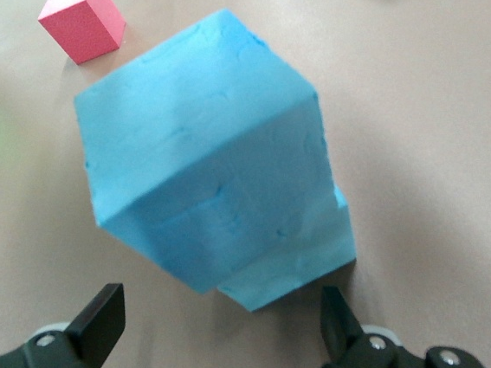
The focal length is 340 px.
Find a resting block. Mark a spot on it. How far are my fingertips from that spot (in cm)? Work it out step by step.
Where the fingertips would meet: pixel (226, 293), depth ≈ 16.4 cm
Resting block: pixel (81, 17), depth ≈ 35.0 cm
Forward = object depth − fingertip depth = 35.0 − 16.4 = 18.6 cm
Right of the fingertips ≈ -16.4 cm
Down from the fingertips ≈ -22.1 cm
Total distance = √(forward² + right² + down²) = √(18.6² + (-16.4)² + (-22.1)²) = 33.2 cm
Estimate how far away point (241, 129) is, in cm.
8.2
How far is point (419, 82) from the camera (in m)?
0.225
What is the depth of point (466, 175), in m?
0.180
